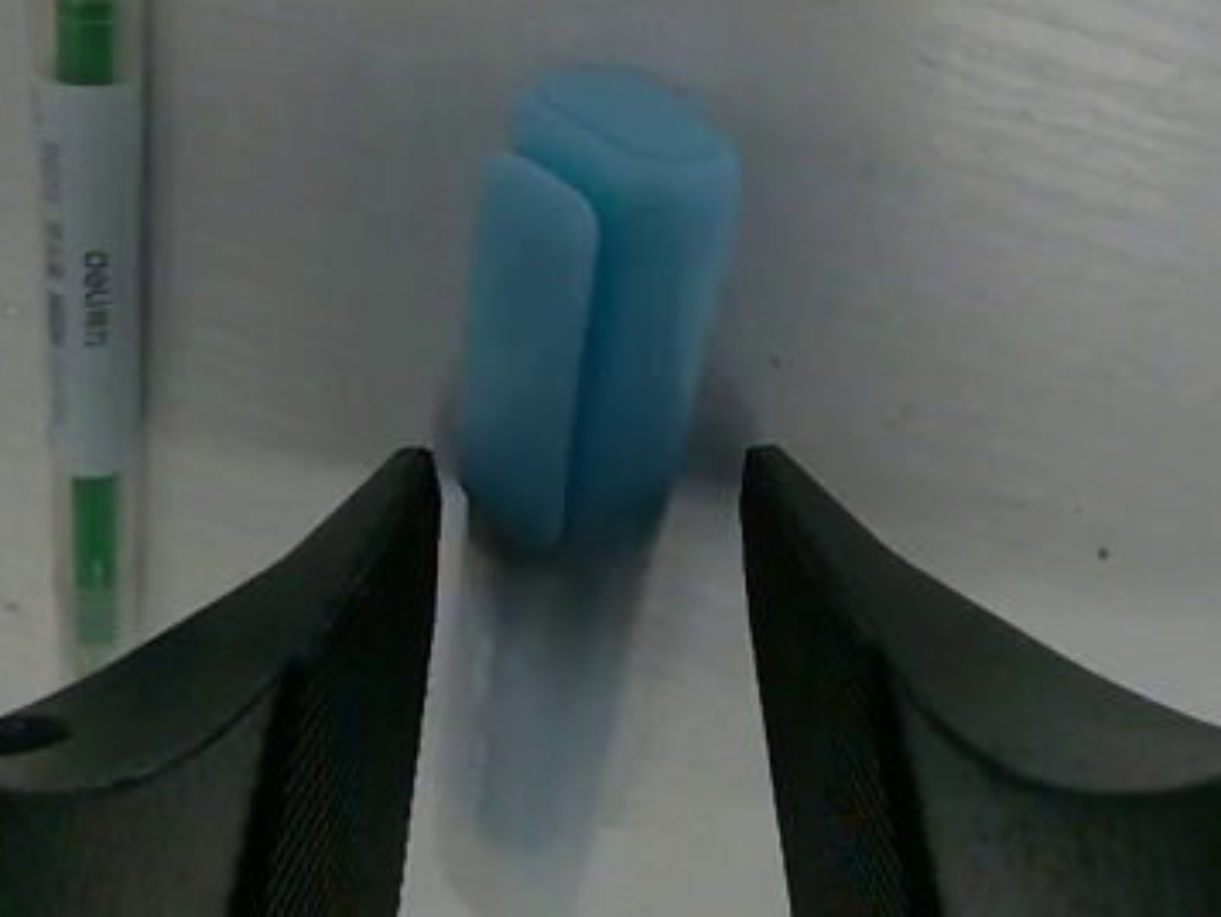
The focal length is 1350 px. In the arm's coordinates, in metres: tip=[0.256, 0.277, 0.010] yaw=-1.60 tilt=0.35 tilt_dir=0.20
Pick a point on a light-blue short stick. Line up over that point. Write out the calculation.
Light-blue short stick: pixel (596, 306)
Going straight down, the gripper lands at: (592, 450)
Offset right in the picture ≈ 0.002 m
Offset up in the picture ≈ 0.024 m
Picture right, in the arm's axes = (cos(yaw), sin(yaw)) = (cos(-1.60), sin(-1.60)) = (-0.029, -1.000)
Picture up, in the arm's axes = (-sin(yaw), cos(yaw)) = (1.000, -0.029)
Move = offset right × picture right + offset up × picture up = 0.002 × (-0.029, -1.000) + 0.024 × (1.000, -0.029) = (0.024, -0.003) m
Target = tip + move = (0.256, 0.277) + (0.024, -0.003) = (0.280, 0.274) m
Distance to move = √(0.024² + (-0.003)²) = 0.024 m
Lined up before the move (within 0.02 m)? 0.024 ≥ 0.02, so no
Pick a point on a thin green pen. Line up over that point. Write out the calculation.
Thin green pen: pixel (87, 63)
Going straight down, the gripper lands at: (592, 450)
Offset right in the picture ≈ -0.045 m
Offset up in the picture ≈ 0.047 m
Picture right, in the arm's axes = (cos(yaw), sin(yaw)) = (cos(-1.60), sin(-1.60)) = (-0.029, -1.000)
Picture up, in the arm's axes = (-sin(yaw), cos(yaw)) = (1.000, -0.029)
Move = offset right × picture right + offset up × picture up = -0.045 × (-0.029, -1.000) + 0.047 × (1.000, -0.029) = (0.048, 0.044) m
Target = tip + move = (0.256, 0.277) + (0.048, 0.044) = (0.304, 0.321) m
Distance to move = √(0.048² + 0.044²) = 0.065 m
Lined up before the move (within 0.02 m)? 0.065 ≥ 0.02, so no
